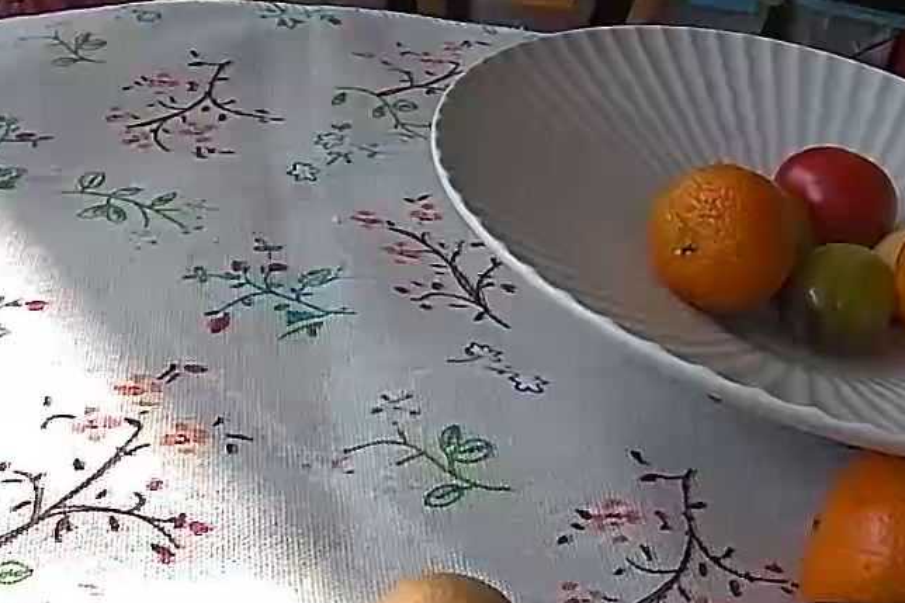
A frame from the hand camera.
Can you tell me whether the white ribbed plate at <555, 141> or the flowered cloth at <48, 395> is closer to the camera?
the flowered cloth
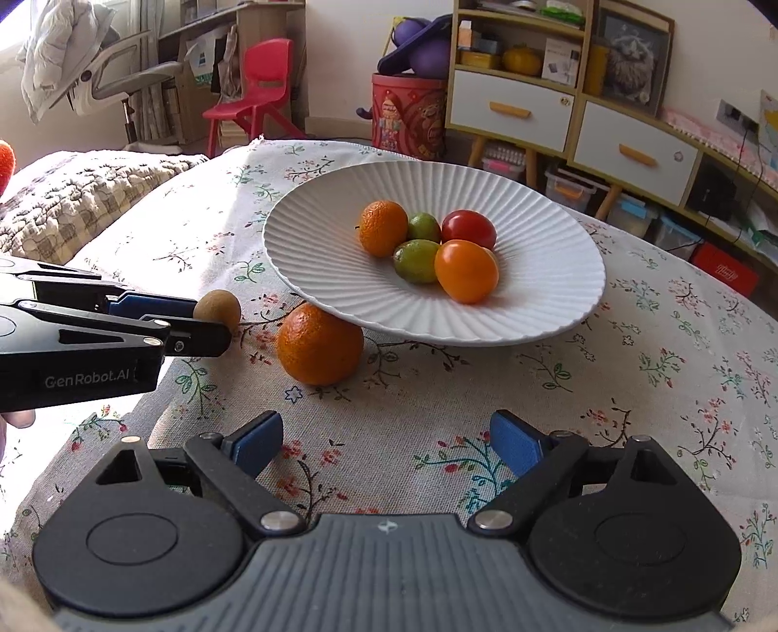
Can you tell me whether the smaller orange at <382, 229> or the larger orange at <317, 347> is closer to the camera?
the larger orange
